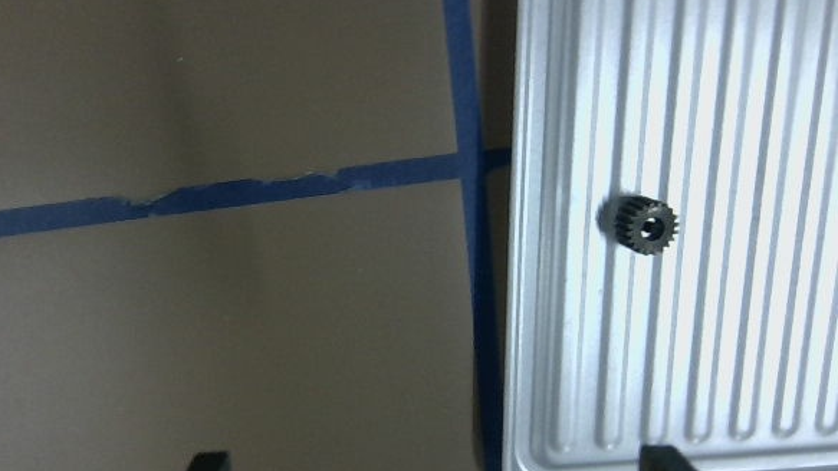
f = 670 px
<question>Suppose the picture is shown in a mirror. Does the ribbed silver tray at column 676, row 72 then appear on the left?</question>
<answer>yes</answer>
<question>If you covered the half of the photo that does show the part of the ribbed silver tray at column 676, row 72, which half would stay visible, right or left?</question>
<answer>left</answer>
